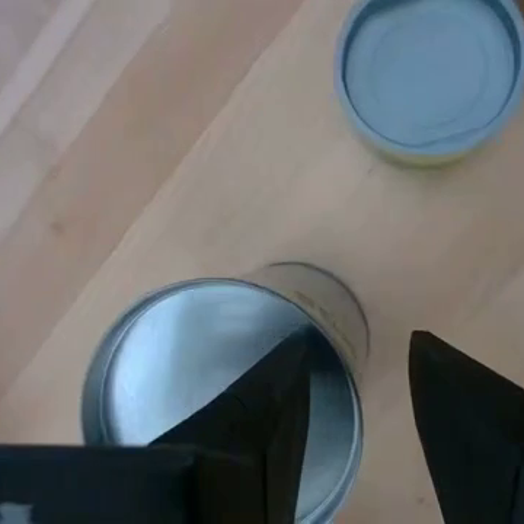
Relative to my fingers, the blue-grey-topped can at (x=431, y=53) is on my right.
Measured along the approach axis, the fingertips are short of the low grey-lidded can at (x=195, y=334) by 0.6 centimeters.
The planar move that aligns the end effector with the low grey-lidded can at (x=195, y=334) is 3.9 centimeters to the left and 0.1 centimeters up.
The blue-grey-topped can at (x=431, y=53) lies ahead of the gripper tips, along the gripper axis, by 8.5 centimeters.
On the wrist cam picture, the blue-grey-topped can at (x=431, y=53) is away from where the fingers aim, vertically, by 7.0 centimeters up.
